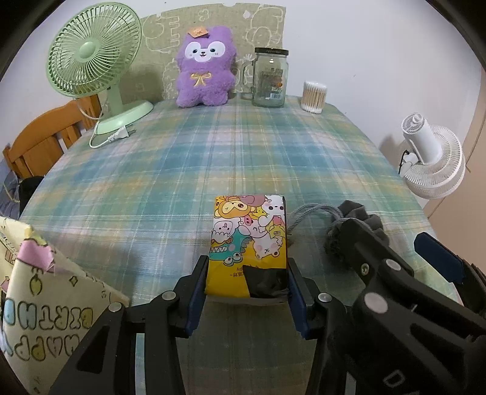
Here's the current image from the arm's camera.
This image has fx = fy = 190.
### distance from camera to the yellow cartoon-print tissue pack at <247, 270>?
Approx. 9.9 centimeters

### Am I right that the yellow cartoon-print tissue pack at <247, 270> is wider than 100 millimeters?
No

